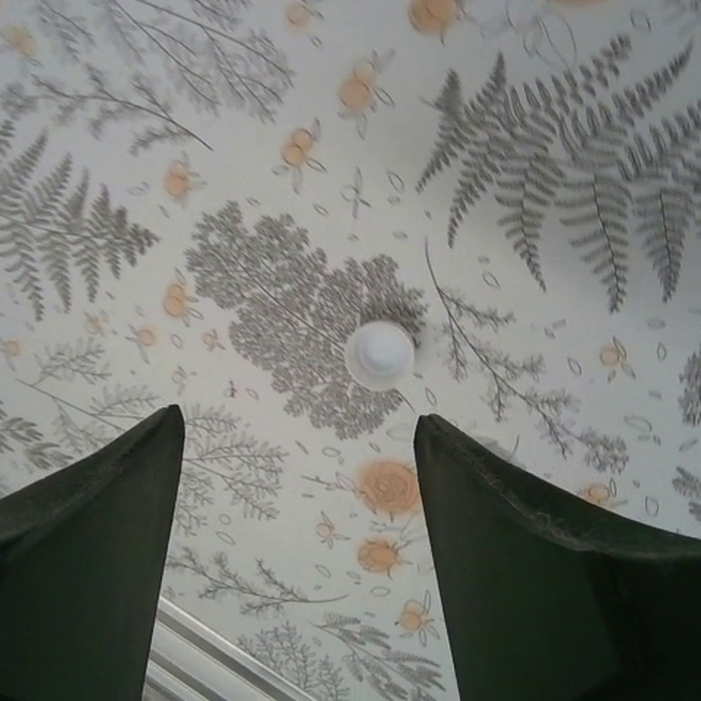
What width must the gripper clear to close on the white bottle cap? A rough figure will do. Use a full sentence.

A gripper closing on the white bottle cap needs an opening of about 3 cm.

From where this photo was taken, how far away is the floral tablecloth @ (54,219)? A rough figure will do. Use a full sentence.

From the lens, the floral tablecloth is about 30 cm away.

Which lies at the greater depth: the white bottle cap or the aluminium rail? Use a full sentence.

Comparing how far the white bottle cap and the aluminium rail are from the camera, the farther is the aluminium rail.

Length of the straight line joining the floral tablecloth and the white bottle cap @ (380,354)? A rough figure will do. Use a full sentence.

The real-world distance between the floral tablecloth and the white bottle cap is approximately 19 cm.

